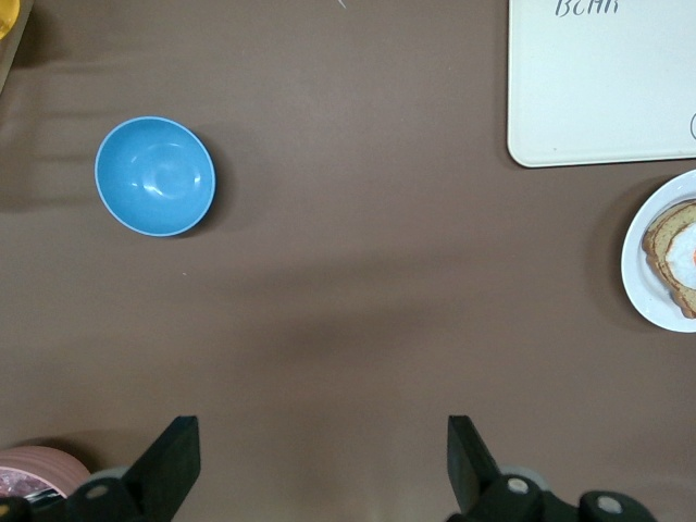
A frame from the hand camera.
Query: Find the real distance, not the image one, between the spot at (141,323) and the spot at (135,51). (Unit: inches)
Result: 13.5 in
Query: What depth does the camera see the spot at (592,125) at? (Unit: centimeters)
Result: 53.8 cm
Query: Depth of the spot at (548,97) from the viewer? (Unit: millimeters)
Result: 529 mm
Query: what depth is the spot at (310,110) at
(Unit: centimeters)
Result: 52.2 cm
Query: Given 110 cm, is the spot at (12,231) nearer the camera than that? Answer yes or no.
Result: yes
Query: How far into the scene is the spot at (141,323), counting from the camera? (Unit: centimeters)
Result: 56.8 cm
